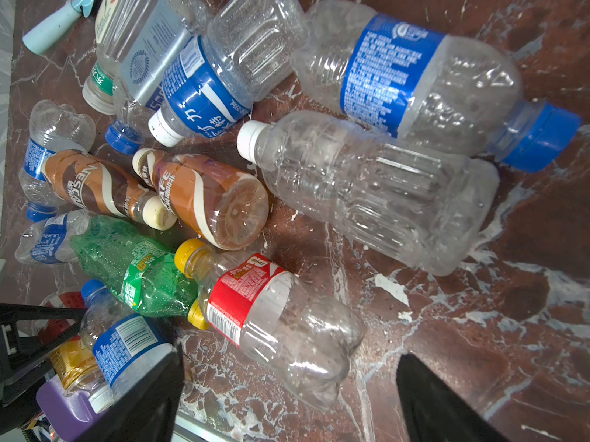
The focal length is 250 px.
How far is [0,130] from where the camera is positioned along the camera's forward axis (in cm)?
48.9

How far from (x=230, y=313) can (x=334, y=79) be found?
0.16 m

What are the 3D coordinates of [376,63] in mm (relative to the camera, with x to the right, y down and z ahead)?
(45, -82, 141)

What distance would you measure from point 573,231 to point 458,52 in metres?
0.12

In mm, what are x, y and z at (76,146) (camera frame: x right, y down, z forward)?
(-282, -90, 312)

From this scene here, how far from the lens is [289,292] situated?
0.542 ft

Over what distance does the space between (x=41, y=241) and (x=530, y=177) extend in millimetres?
483

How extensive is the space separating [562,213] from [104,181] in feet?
1.21

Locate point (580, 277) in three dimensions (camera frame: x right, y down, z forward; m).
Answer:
(0.159, 0.029, 0.144)

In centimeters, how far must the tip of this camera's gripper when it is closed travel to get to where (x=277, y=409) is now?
15.8

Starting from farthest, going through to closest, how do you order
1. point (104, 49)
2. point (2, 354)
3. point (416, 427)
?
point (104, 49) → point (2, 354) → point (416, 427)

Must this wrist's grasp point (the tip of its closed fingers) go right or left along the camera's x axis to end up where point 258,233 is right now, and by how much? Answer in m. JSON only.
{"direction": "left", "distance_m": 0.027}

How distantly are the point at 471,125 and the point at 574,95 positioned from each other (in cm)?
7.6

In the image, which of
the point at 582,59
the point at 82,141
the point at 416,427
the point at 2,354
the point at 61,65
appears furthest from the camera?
the point at 61,65

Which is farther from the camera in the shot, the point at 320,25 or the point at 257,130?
the point at 257,130

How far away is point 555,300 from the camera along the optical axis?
0.15m

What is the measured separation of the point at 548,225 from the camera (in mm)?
150

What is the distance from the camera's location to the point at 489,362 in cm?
15.8

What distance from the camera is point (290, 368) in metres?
0.15

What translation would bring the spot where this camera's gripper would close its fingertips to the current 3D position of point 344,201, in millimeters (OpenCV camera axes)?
(32, -61, 48)

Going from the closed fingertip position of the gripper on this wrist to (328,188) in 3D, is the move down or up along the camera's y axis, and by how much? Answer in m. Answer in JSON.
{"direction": "up", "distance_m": 0.069}

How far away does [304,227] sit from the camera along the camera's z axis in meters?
0.21

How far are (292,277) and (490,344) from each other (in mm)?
130

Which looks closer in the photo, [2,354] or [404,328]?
[404,328]

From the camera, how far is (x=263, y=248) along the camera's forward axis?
0.23 m

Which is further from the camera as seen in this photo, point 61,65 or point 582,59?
point 61,65

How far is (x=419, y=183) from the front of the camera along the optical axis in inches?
4.78
